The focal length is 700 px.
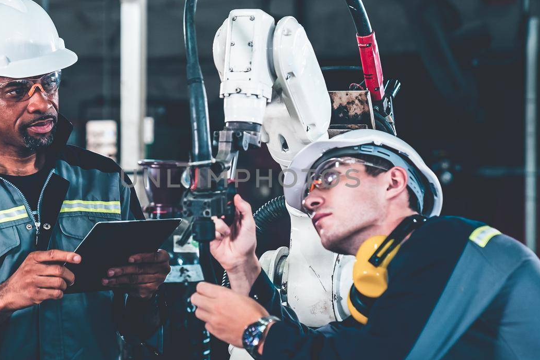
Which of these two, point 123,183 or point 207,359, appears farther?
point 207,359

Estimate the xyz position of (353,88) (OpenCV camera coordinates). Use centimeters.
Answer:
(25, -28, 214)

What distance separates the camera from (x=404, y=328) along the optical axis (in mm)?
1291

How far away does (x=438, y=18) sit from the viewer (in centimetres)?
463

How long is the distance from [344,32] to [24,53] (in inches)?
382

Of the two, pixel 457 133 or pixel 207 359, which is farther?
pixel 457 133

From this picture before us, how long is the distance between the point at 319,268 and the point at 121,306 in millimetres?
559

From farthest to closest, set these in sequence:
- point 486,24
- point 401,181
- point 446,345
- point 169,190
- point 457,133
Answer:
1. point 457,133
2. point 486,24
3. point 169,190
4. point 401,181
5. point 446,345

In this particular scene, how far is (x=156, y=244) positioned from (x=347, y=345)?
0.54 metres

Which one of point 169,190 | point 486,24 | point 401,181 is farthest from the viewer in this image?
point 486,24

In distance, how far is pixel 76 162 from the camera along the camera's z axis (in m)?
1.77

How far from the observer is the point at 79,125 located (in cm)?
1109

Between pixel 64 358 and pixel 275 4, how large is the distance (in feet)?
33.1

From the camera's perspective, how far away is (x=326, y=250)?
1895mm

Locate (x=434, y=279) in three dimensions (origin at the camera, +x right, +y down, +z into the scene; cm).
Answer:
(31, 18, 132)

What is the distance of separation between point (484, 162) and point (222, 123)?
381 centimetres

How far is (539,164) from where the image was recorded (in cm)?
959

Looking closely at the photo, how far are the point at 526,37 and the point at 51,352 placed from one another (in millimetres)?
4934

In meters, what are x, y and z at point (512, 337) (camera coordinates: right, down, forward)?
(0.47, 0.30, 1.37)

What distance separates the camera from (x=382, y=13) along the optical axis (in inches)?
425

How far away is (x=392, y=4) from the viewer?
10.8 metres

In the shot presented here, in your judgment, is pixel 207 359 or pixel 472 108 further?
pixel 472 108

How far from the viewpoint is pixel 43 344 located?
1589 mm
